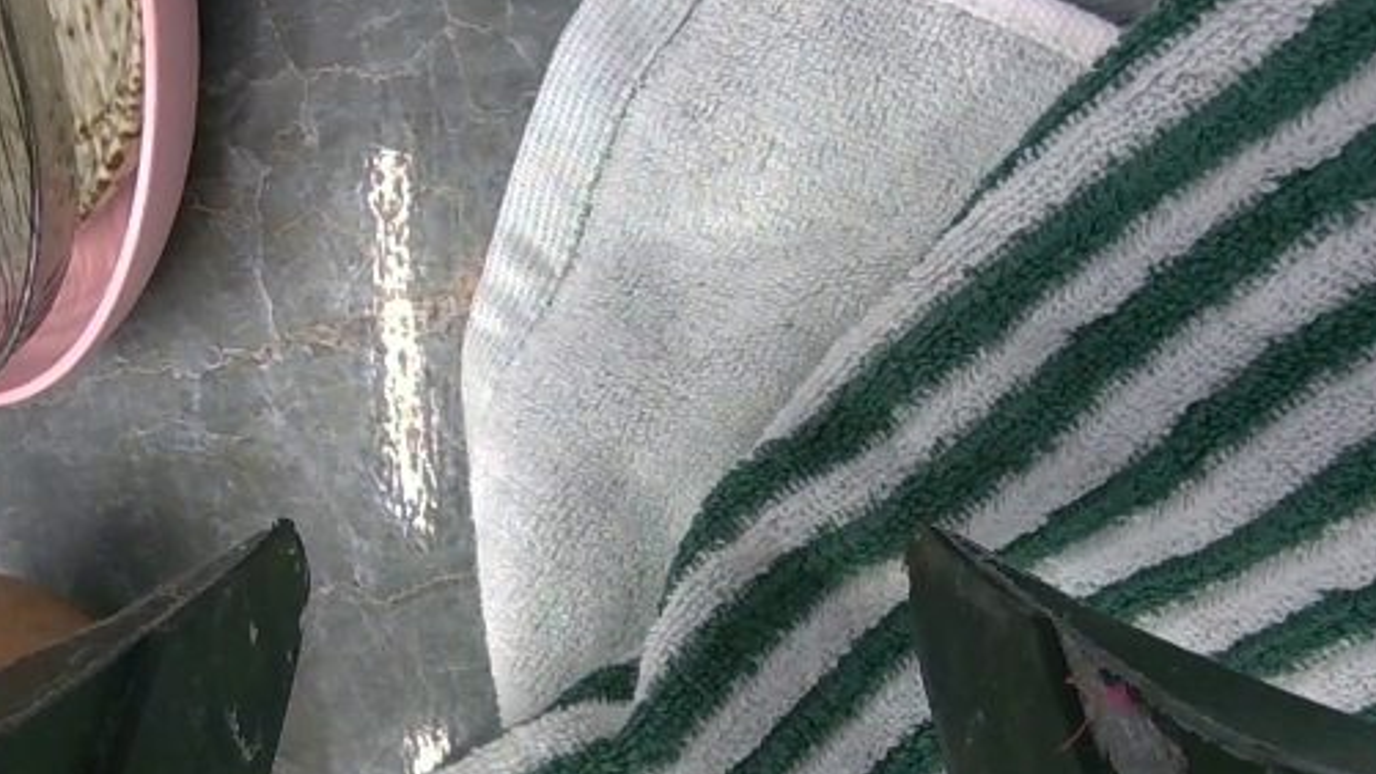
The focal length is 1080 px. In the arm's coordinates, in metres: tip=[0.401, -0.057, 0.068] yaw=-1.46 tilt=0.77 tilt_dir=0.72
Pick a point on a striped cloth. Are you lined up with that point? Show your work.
Striped cloth: at (1187, 366)
Going straight down, the gripper lands at: (706, 491)
Gap right in the picture ≈ 0.067 m
Gap up in the picture ≈ 0.028 m
Picture right, in the arm's axes = (cos(yaw), sin(yaw)) = (cos(-1.46), sin(-1.46)) = (0.111, -0.994)
Picture up, in the arm's axes = (-sin(yaw), cos(yaw)) = (0.994, 0.111)
Move = gap right × picture right + gap up × picture up = 0.067 × (0.111, -0.994) + 0.028 × (0.994, 0.111) = (0.035, -0.063) m
Target = tip + move = (0.401, -0.057) + (0.035, -0.063) = (0.436, -0.120) m
Length of the move = √(0.035² + (-0.063)²) = 0.072 m
Lined up (within 0.02 m)? 0.072 ≥ 0.02, so no
